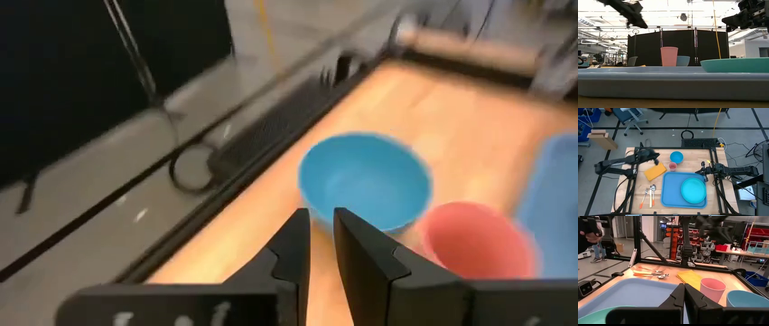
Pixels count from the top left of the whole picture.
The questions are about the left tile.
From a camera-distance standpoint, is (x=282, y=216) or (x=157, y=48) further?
(x=157, y=48)

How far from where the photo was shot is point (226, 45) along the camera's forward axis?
8.111 feet

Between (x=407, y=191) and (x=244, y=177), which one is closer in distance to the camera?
(x=407, y=191)

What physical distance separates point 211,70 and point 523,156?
7.767 ft

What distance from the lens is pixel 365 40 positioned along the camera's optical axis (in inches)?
102.69

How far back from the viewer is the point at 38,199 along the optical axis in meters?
1.626

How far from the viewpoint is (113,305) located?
3.6 centimetres

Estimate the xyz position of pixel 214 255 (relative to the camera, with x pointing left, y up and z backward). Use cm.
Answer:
(9.3, -10.8, -35.3)

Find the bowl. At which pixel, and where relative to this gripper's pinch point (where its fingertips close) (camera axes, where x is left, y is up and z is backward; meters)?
(365,182), offset (-0.089, -0.002, -0.277)

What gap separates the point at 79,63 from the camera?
1600 mm

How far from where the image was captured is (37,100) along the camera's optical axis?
150.3 cm

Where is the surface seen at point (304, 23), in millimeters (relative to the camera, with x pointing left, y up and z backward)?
(-137, 1437, -2949)

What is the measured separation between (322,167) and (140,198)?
4.809ft

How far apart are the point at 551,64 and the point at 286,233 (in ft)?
2.333

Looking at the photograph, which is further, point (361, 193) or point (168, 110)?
point (168, 110)

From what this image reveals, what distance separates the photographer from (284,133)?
48.2 cm

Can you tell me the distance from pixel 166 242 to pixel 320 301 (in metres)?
0.195

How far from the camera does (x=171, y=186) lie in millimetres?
1599
